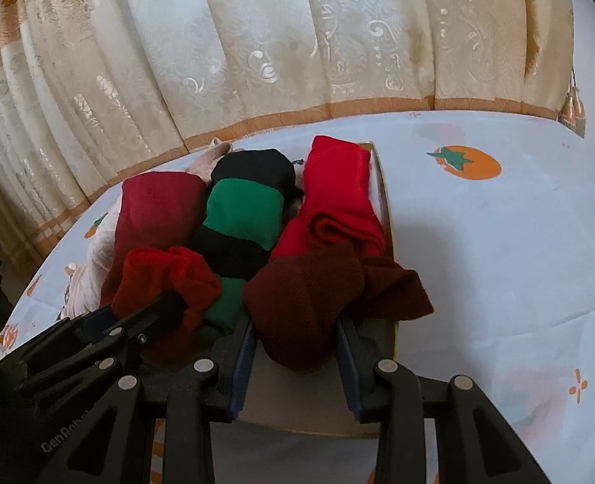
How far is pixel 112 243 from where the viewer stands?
0.567 ft

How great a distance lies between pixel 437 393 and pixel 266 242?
5.00 inches

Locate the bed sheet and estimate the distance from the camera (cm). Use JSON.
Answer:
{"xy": [500, 254], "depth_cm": 14.2}

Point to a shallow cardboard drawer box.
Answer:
[381,195]

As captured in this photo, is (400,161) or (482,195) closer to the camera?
(482,195)

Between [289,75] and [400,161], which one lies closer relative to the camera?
[400,161]

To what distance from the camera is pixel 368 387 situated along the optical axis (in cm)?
7.1

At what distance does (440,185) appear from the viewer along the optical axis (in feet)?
0.703

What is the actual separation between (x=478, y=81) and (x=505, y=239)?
35.4 centimetres

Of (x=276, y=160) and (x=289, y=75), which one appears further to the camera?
(x=289, y=75)

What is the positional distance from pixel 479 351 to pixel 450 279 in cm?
5.2

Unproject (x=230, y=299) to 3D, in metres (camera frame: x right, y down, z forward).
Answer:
(-0.037, 0.032, 0.139)

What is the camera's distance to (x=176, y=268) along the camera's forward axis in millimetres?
134

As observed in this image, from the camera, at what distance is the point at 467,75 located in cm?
30.5

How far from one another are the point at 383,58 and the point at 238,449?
49.6 centimetres

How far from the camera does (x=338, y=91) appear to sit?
1.285ft

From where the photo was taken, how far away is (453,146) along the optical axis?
0.262 m

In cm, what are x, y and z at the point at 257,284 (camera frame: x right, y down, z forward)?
(-1.9, 2.0, 12.1)

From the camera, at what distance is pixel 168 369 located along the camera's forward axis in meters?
0.136
